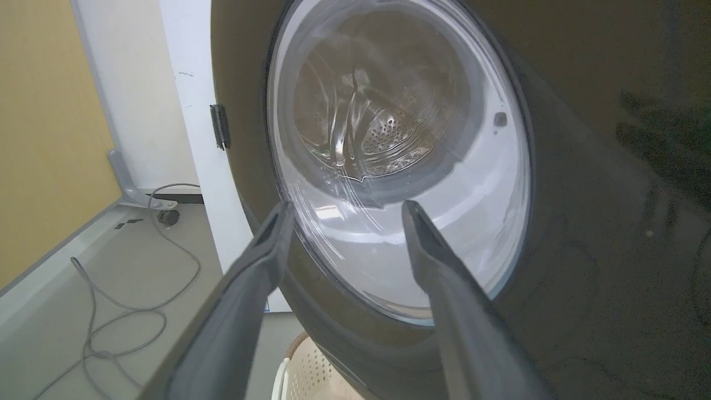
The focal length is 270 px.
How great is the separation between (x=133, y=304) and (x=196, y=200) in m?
0.463

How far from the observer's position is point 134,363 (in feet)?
1.796

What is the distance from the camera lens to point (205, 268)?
78.5cm

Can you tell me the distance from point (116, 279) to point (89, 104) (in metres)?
0.546

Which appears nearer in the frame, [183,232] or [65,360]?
[65,360]

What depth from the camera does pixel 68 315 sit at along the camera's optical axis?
0.633m

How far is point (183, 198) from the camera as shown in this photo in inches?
41.34

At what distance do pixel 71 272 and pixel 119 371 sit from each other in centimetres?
43.8

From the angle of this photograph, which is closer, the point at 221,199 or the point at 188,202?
the point at 221,199

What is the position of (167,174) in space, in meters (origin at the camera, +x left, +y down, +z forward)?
(0.704, -0.072, 1.016)

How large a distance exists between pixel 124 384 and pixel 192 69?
616mm

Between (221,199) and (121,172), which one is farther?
(121,172)

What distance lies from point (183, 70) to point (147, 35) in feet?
2.079

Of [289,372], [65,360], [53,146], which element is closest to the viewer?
[289,372]

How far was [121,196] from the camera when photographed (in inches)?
37.42

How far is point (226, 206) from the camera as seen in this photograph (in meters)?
0.479

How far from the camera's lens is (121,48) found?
0.788m

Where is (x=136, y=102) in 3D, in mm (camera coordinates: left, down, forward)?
(717, -303, 874)

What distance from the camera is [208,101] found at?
387 mm

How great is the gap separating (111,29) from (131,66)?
0.109m

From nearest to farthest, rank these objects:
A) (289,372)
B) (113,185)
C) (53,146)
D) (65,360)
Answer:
1. (289,372)
2. (65,360)
3. (53,146)
4. (113,185)

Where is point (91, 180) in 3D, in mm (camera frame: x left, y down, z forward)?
(835, -43, 833)

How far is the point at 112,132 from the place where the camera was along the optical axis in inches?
35.32
